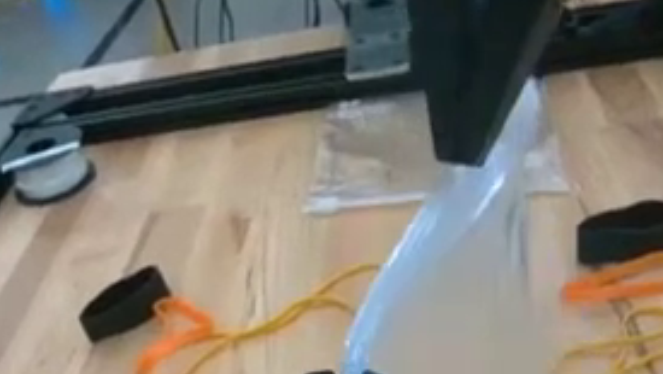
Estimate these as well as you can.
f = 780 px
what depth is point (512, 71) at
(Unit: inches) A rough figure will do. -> Point (512, 71) sits about 6 inches away.
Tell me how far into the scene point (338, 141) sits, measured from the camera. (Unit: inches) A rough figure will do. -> Point (338, 141) sits about 23 inches away.
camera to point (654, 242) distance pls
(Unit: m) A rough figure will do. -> It's about 0.42 meters away.
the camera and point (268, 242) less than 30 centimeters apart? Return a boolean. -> false
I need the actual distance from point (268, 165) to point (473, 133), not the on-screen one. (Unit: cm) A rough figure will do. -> I'd say 43 centimeters.
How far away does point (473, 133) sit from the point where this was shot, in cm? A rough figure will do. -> Around 15 centimeters.
